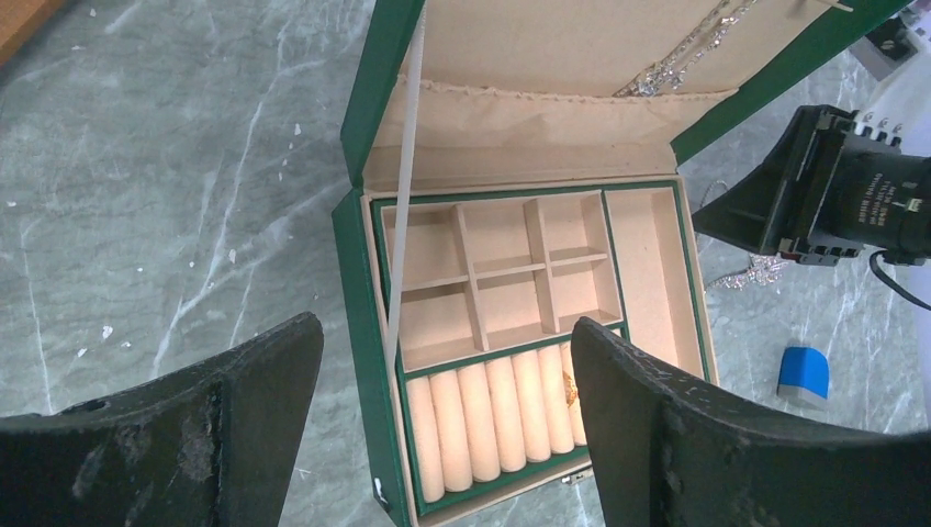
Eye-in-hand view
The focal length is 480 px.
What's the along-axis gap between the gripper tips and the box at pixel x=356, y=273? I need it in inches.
2.9 in.
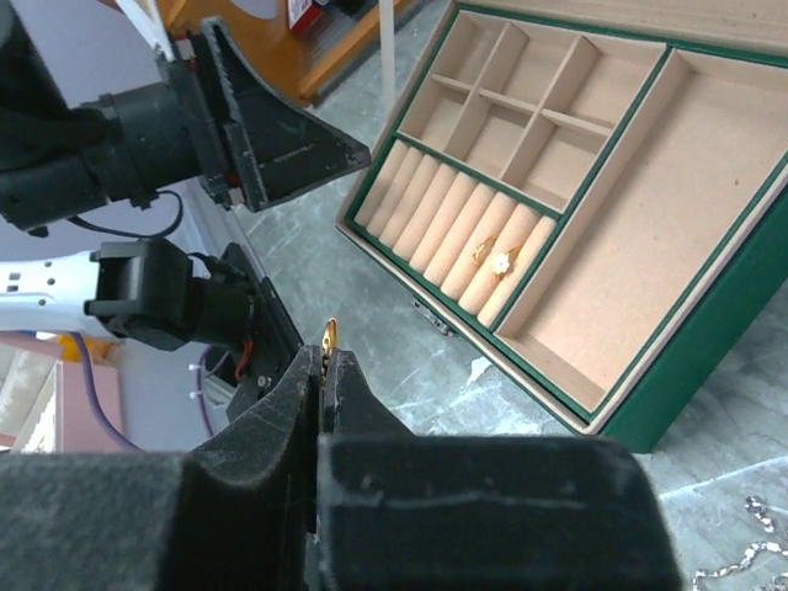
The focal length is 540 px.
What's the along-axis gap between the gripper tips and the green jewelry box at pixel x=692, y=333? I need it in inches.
1.6 in.
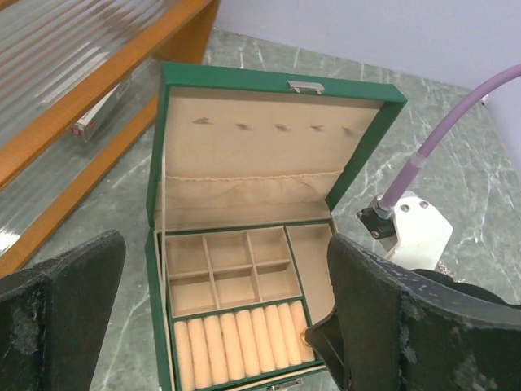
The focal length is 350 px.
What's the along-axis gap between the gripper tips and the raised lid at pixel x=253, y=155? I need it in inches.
7.0 in.
